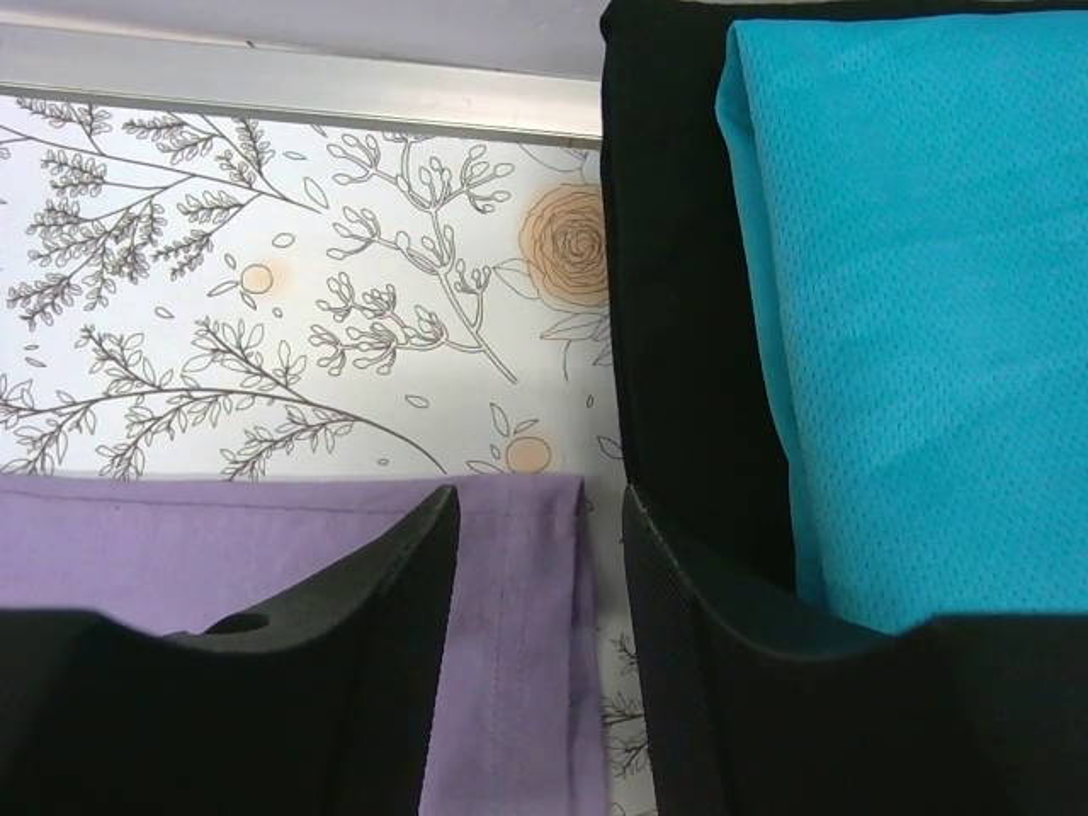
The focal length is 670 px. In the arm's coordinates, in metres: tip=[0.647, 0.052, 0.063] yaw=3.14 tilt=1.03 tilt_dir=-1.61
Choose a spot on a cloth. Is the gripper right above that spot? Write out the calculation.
Cloth: at (167, 556)
Where the gripper would land: (530, 505)
Gap right in the image ≈ -0.100 m
Gap up in the image ≈ -0.015 m
Image right, in the arm's axes = (cos(yaw), sin(yaw)) = (cos(3.14), sin(3.14)) = (-1.000, 0.002)
Image up, in the arm's axes = (-sin(yaw), cos(yaw)) = (-0.002, -1.000)
Move = gap right × image right + gap up × image up = -0.100 × (-1.000, 0.002) + (-0.015) × (-0.002, -1.000) = (0.100, 0.015) m
Goal = tip + move = (0.647, 0.052) + (0.100, 0.015) = (0.747, 0.067) m
Length of the move = √(0.100² + 0.015²) = 0.101 m
Lined up (within 0.02 m)? 0.101 ≥ 0.02, so no
